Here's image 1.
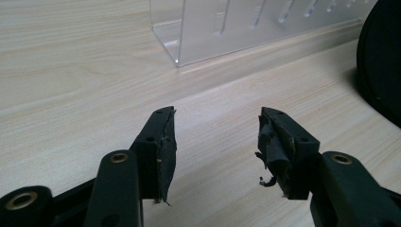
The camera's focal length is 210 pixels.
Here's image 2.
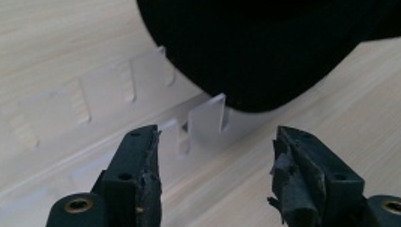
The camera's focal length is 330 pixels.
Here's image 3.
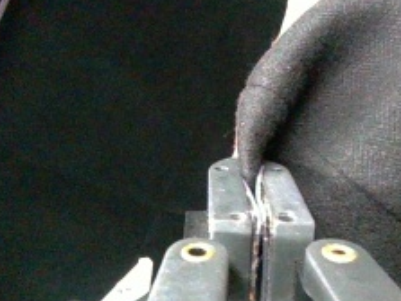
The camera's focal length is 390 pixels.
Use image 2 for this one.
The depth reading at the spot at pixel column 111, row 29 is 38.2 centimeters.
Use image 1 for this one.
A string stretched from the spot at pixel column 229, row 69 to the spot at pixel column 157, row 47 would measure 7.4 centimeters.
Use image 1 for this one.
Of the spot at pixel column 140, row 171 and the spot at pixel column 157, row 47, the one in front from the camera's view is the spot at pixel column 140, row 171.
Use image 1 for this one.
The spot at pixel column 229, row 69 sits 20.0 centimeters from the camera.
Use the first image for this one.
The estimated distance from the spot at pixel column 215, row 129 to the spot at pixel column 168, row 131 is 7.7 centimeters.
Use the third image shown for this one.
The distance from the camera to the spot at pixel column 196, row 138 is 137.8 centimeters.
